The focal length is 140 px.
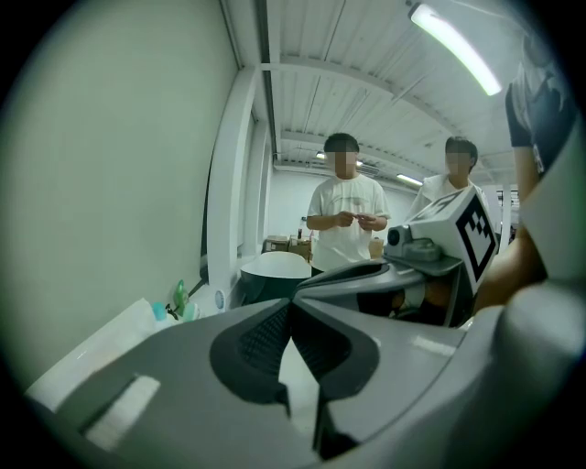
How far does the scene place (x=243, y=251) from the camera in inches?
79.38

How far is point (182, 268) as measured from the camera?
74.5 centimetres

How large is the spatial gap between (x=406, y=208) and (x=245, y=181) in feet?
18.780

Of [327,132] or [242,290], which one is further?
[327,132]

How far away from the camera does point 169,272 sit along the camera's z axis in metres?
0.608

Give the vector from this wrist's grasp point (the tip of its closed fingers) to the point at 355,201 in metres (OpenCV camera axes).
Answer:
(0.382, -0.252, 0.688)

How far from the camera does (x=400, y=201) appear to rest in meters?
4.415

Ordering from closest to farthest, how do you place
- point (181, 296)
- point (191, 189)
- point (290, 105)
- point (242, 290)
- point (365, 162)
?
point (181, 296)
point (191, 189)
point (242, 290)
point (290, 105)
point (365, 162)

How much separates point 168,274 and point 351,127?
3.289 meters

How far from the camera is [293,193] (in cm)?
409.5

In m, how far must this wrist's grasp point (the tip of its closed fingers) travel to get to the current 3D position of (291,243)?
2.805

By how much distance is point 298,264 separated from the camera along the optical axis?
5.881ft

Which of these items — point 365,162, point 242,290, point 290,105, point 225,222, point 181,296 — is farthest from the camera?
point 365,162

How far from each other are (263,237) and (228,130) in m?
2.105

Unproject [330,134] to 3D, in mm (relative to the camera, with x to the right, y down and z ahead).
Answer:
(787, -2100, 2477)

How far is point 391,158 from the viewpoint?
9.164ft

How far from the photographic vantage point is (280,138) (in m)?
2.519

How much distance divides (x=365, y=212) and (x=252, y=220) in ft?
5.241

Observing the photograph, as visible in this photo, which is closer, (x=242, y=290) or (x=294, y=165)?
(x=242, y=290)

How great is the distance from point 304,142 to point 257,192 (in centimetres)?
169.4

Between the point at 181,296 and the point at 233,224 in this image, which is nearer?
the point at 181,296

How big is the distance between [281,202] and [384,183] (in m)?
3.576

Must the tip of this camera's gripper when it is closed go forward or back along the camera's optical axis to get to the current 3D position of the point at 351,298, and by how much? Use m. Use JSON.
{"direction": "back", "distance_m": 0.019}

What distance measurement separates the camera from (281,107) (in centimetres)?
171.4

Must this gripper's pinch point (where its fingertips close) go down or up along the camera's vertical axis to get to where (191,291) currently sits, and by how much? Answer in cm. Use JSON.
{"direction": "down", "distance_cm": 38.3}

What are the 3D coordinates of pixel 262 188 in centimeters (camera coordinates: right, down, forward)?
(-60.0, -90.8, 262.5)

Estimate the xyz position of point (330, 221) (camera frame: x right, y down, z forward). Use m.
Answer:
(0.225, -0.076, 0.809)
